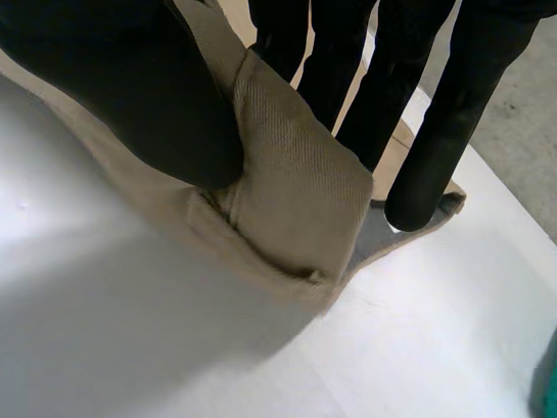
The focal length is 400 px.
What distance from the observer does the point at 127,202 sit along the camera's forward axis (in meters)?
0.191

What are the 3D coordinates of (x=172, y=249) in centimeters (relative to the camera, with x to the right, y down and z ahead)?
(-5.0, 1.9, 19.0)

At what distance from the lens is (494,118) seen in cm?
60.2

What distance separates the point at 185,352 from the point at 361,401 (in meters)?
0.096

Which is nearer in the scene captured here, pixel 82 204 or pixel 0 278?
pixel 0 278

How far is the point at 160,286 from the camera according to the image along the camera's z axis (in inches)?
6.92

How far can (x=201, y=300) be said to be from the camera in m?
0.183

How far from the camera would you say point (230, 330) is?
0.598 ft

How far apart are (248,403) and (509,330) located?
26.9 cm

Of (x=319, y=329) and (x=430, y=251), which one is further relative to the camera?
(x=430, y=251)

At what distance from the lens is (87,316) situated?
152mm

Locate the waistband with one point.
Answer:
(299, 201)

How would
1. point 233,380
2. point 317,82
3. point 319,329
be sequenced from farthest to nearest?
point 319,329 → point 233,380 → point 317,82

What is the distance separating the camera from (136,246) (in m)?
0.181

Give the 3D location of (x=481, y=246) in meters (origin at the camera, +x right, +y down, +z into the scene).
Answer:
(0.208, 0.039, 0.405)

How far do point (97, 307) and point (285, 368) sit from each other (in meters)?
0.088

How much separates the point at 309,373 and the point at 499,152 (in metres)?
0.552

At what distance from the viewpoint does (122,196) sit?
191mm
